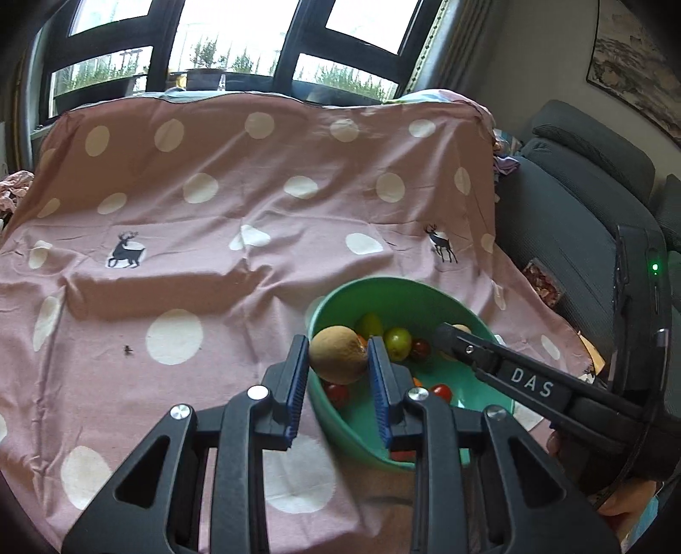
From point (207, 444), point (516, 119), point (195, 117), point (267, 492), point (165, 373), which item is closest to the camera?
point (207, 444)

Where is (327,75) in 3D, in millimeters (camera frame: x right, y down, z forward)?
(-71, -1031, 1029)

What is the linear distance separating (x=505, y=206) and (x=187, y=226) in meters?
0.79

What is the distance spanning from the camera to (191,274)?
265mm

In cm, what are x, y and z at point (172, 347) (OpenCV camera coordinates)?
(-17.8, 7.2, 22.6)

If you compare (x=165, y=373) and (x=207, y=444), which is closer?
(x=207, y=444)

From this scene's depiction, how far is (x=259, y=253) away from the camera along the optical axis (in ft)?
1.08

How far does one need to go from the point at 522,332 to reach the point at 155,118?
0.88 metres

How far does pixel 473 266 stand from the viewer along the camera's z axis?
540 millimetres

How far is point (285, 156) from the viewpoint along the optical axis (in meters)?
0.51

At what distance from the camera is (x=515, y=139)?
0.81m

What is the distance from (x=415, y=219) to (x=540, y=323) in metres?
0.40

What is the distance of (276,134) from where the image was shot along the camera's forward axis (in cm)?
49.7

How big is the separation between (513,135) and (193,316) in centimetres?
135.7

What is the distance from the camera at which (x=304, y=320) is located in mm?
292

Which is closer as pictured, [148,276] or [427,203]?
[148,276]

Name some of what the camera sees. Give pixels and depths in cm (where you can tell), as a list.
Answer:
- green bowl (409, 294): 29.3 cm
- round tan fruit (337, 354): 11.0 cm
- grey sofa (575, 205)

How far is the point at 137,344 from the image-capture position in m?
0.21
